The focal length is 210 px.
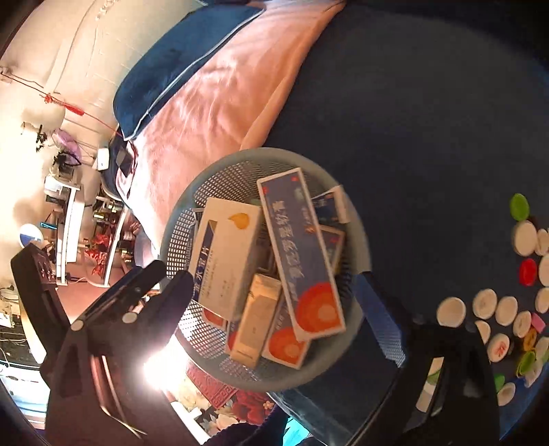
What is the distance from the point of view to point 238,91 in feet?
1.246

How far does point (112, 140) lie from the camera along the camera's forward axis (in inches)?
25.71

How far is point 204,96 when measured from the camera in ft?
1.463

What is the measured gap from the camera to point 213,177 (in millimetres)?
255

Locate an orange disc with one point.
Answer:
(529, 339)

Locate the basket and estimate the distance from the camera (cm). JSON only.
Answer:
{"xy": [357, 220], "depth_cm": 16.3}

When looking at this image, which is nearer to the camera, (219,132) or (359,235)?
(359,235)

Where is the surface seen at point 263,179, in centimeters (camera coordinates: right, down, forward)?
(-0.7, -3.3, 17.8)

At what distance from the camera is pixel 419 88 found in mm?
206

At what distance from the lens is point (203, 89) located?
46.4cm

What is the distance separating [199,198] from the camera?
0.896 ft

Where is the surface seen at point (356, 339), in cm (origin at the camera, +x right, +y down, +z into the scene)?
(9.4, 13.4, 19.3)

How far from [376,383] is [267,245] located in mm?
207

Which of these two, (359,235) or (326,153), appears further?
(326,153)

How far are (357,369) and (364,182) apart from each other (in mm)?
221

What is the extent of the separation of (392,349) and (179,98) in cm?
68.0

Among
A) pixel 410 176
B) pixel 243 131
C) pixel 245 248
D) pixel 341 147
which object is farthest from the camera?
pixel 243 131

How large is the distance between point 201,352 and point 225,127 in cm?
37.0

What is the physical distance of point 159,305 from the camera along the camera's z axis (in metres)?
0.073
